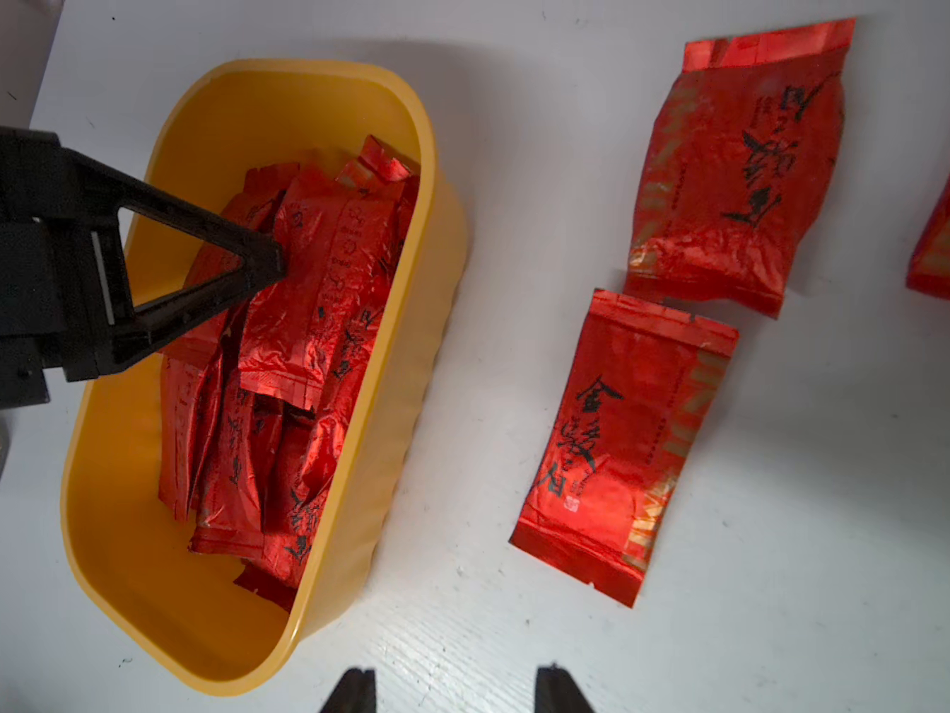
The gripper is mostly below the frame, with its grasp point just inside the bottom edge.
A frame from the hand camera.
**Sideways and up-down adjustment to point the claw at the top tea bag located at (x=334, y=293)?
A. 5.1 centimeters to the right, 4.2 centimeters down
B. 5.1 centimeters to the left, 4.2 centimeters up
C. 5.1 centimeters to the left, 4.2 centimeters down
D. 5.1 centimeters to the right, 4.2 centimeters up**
B. 5.1 centimeters to the left, 4.2 centimeters up

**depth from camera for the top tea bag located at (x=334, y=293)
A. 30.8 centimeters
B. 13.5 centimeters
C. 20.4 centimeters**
C. 20.4 centimeters

